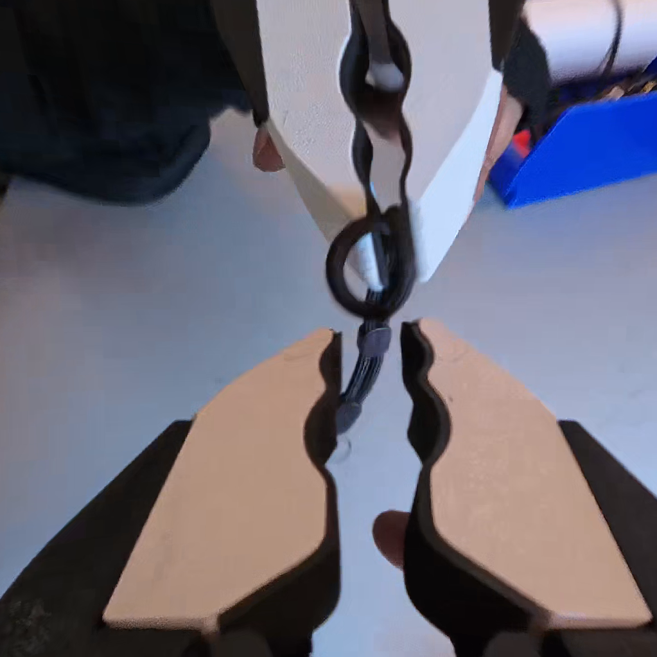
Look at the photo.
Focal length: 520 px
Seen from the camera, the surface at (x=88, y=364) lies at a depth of 33.4 cm.
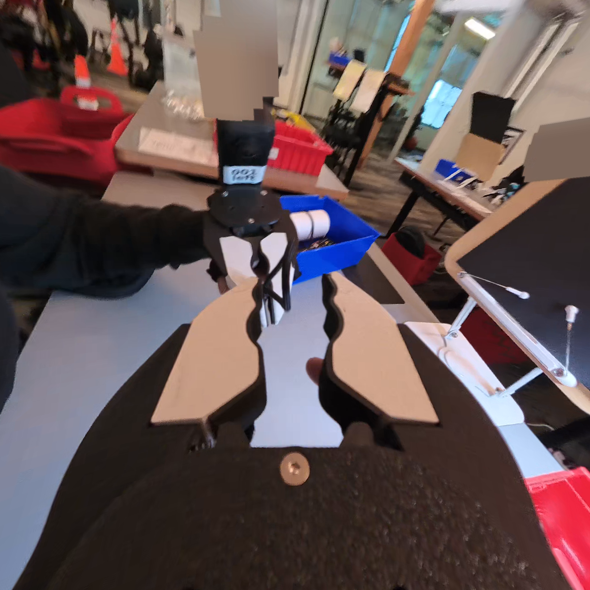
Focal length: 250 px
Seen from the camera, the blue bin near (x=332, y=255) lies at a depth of 54.9 cm.
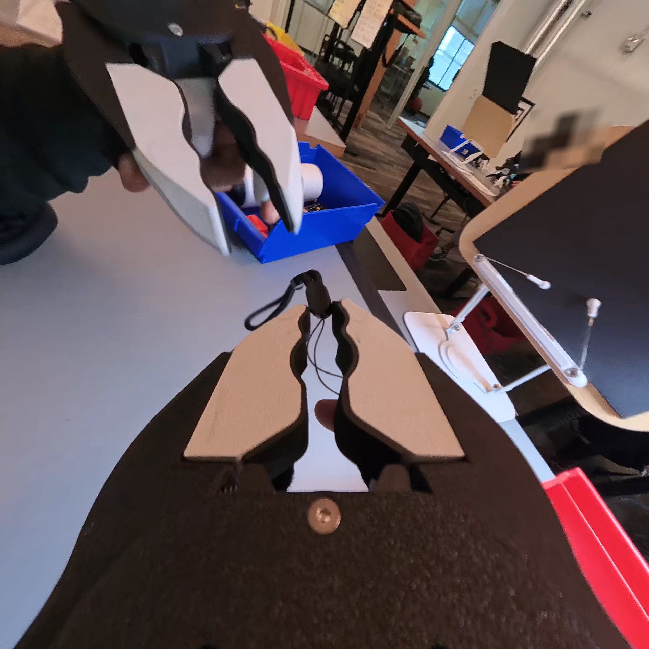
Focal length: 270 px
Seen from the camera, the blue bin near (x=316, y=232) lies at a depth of 46.8 cm.
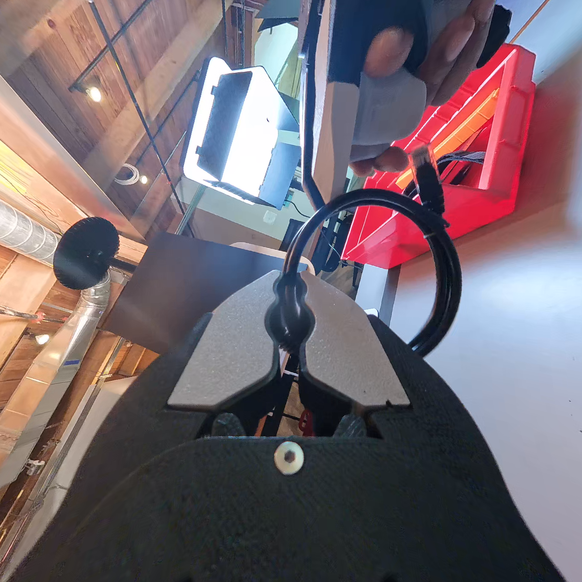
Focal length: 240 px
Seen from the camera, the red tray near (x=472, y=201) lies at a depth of 26.7 cm.
